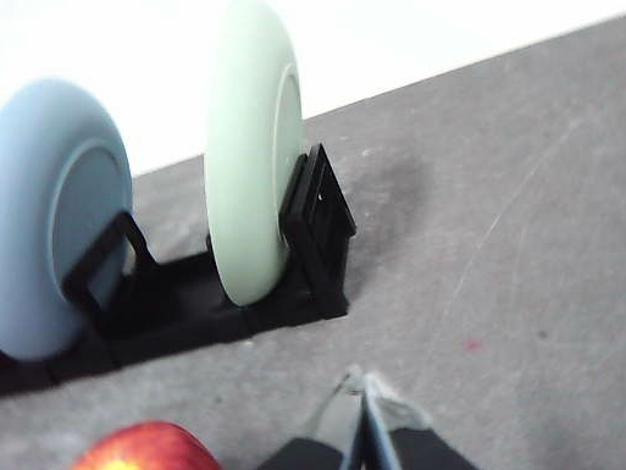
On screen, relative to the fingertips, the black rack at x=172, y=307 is higher.
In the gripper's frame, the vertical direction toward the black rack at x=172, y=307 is down.
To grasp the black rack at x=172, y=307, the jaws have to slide left.
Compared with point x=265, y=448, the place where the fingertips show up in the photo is higher.
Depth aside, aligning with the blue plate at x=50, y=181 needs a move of 19.3 cm left and 0.6 cm up.
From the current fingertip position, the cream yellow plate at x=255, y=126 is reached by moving 5.7 cm left, 4.3 cm up and 18.6 cm forward.
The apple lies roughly 13.8 cm from the fingertips.
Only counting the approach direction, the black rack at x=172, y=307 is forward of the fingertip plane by 29.6 cm.
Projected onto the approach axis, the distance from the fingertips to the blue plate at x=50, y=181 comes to 22.6 cm.
